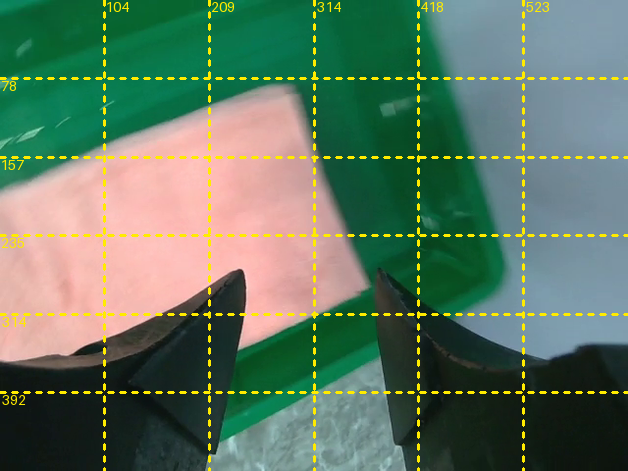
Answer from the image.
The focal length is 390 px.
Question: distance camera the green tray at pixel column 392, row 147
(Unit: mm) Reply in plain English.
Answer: The camera is separated from the green tray at pixel column 392, row 147 by 273 mm.

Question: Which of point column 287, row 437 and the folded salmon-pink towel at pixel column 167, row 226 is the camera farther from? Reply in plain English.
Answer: Between the folded salmon-pink towel at pixel column 167, row 226 and point column 287, row 437, the one that lies farther from the camera is point column 287, row 437.

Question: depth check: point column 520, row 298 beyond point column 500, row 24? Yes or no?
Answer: Yes

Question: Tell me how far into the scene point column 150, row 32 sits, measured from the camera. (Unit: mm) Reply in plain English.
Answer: The distance from the camera to point column 150, row 32 is 229 mm.

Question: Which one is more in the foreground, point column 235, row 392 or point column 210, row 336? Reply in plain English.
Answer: In the depth comparison of point column 235, row 392 and point column 210, row 336, the closer one is point column 210, row 336.

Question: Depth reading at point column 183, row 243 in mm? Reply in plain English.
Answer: The depth at point column 183, row 243 is 230 mm.

